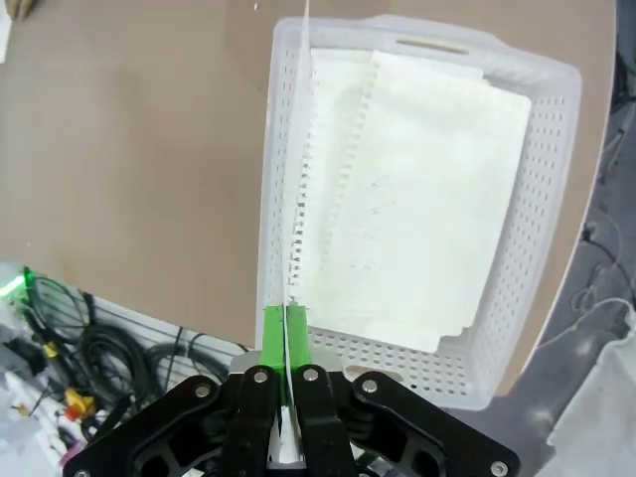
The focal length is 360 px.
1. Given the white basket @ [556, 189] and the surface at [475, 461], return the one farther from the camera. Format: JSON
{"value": "white basket @ [556, 189]"}
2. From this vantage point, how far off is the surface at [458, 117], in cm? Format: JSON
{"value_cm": 27.0}
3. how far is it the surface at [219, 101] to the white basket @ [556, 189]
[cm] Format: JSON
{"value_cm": 29.2}
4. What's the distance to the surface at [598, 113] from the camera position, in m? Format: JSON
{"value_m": 0.241}
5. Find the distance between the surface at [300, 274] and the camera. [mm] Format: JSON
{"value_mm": 334}
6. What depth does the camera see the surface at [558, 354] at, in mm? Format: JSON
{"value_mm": 1217}
